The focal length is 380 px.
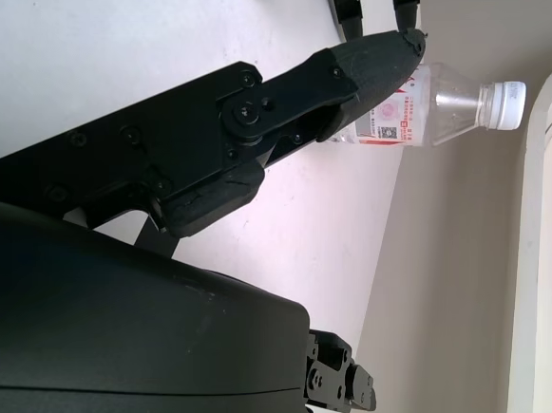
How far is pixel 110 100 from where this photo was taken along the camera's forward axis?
170 millimetres

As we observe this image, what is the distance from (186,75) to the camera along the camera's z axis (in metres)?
0.209

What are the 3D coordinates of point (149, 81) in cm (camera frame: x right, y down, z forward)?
(-6.3, -6.3, 18.8)

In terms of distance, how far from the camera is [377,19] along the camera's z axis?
0.543 metres

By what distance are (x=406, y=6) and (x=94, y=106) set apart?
35.2cm

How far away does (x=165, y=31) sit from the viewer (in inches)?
7.63

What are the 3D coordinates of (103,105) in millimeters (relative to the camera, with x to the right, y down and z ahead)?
(-77, -45, 167)

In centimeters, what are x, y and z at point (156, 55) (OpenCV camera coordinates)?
(-6.0, -7.6, 19.0)

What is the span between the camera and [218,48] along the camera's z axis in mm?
230

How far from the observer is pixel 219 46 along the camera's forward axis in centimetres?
23.2

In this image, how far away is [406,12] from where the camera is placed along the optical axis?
394 mm

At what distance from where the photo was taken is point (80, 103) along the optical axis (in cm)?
15.8

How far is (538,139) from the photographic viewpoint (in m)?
0.912
